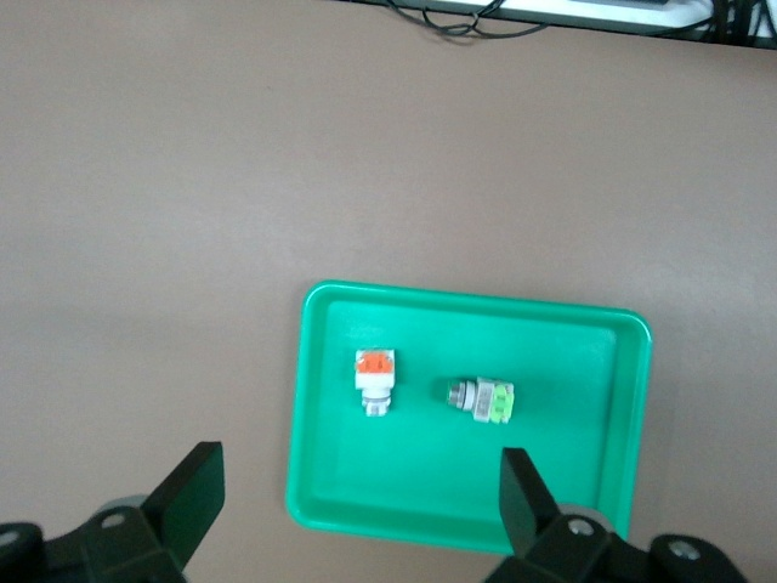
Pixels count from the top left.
Lateral offset, tool tip to the green tray at x=570, y=351? (Unit: centimetres) -> 18.9cm right.
What's the distance from my viewpoint to the green tray at x=570, y=351? (Unit: centimetres) -> 47.4cm.
How far from the tips of my gripper is the green-faced button at x=487, y=401? (Unit: centimetres) -> 30.6cm.
